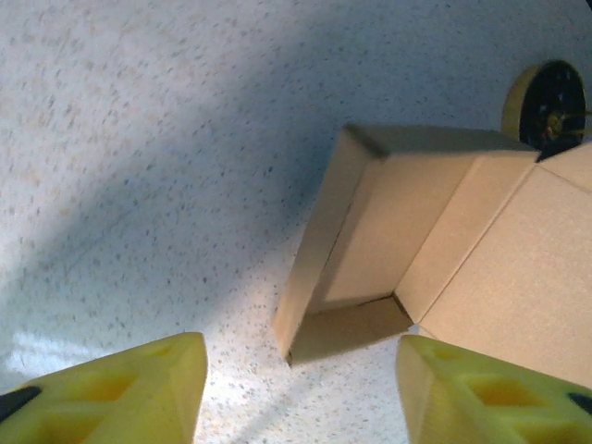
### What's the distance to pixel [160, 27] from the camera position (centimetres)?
24.7 centimetres from the camera.

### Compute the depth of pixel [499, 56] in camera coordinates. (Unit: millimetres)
I'd say 414 millimetres.

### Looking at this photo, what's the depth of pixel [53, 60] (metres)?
That's 0.222 metres.

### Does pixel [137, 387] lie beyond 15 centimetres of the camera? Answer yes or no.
no

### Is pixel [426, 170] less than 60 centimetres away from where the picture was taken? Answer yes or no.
yes

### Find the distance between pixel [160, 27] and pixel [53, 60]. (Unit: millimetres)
Roughly 71 millimetres.

